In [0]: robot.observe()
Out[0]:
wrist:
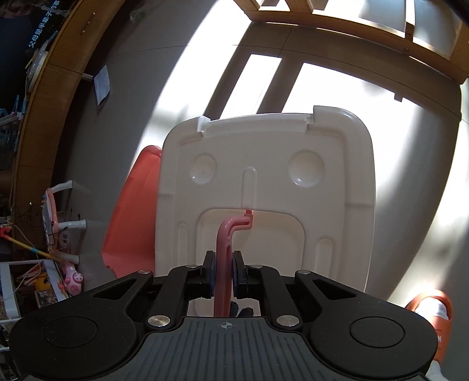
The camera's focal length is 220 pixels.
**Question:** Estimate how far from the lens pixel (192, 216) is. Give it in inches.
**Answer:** Pixel (192, 216) sits about 6.2 inches away.

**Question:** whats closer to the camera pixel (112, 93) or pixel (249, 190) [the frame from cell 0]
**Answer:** Pixel (249, 190) is in front.

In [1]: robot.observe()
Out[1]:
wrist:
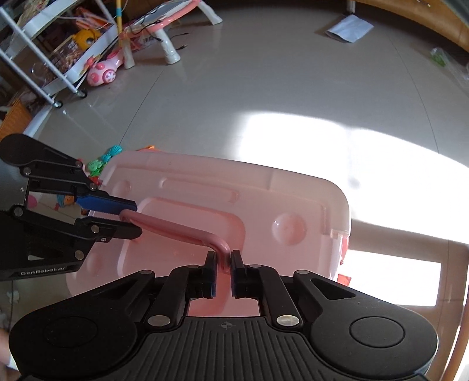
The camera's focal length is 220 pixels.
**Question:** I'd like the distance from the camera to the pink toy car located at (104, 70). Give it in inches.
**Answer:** It's roughly 25.9 inches from the lens.

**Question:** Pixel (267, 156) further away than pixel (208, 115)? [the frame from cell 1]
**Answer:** No.

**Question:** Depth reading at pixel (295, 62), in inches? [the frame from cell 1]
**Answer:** About 21.2 inches from the camera.

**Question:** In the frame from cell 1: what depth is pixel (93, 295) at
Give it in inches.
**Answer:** 2.6 inches or so.

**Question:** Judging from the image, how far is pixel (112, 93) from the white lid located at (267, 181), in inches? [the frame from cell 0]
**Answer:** roughly 35.3 inches

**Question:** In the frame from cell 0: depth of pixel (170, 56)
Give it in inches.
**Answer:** The camera is 21.7 inches from pixel (170, 56).

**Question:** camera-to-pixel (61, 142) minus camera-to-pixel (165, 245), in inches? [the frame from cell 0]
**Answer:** It's 38.0 inches farther away.

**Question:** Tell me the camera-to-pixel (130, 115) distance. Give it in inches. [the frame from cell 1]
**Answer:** 24.2 inches, roughly.

